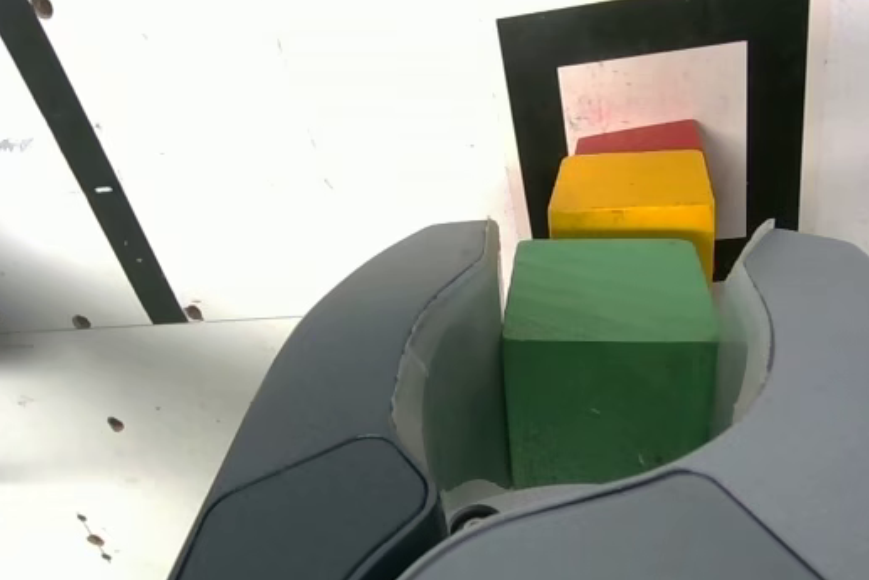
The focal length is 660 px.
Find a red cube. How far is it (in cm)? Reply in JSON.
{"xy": [639, 138], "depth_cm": 22.4}
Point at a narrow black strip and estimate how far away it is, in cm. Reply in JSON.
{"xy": [74, 147], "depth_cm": 27.0}
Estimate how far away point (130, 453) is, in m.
0.366
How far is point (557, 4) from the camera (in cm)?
21.2
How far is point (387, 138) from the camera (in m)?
0.245
